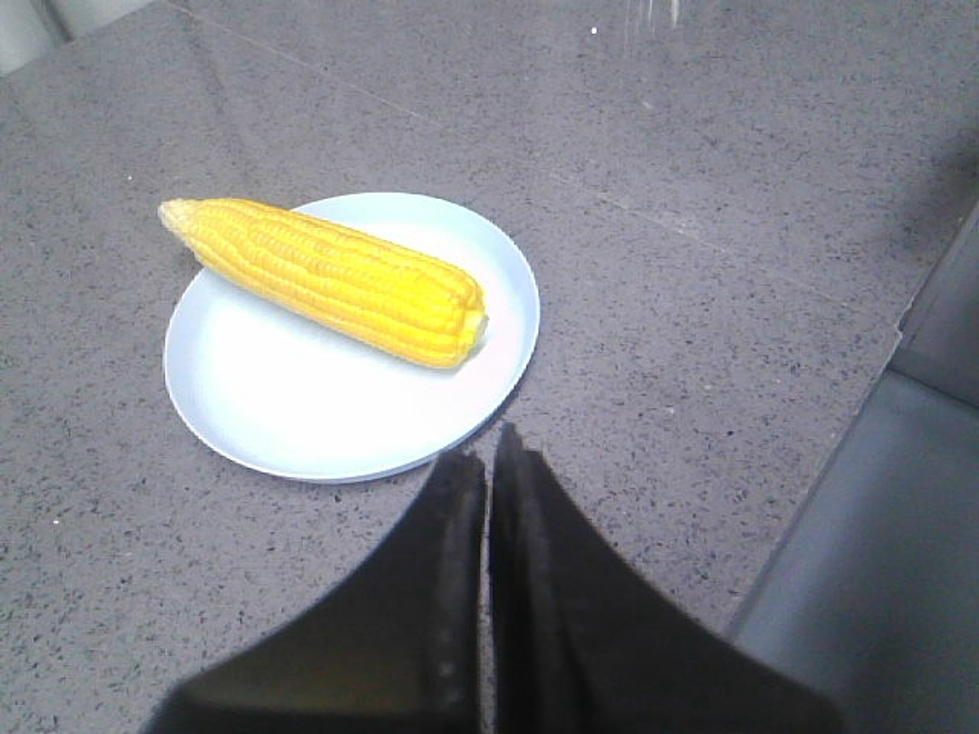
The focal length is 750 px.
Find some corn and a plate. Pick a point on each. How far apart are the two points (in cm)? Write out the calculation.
Corn: at (392, 297), depth ≈ 34.1 cm
Plate: at (291, 398), depth ≈ 36.1 cm
Difference in the image plane ≈ 7.0 cm
Depth difference = 36.1 − 34.1 = 2.0 cm
Total distance = √(difference in the image plane² + depth difference²) = √(7.0² + 2.0²) = 7.3 cm
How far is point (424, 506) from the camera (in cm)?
9.9
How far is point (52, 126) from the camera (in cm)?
54.0
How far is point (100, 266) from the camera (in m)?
0.438
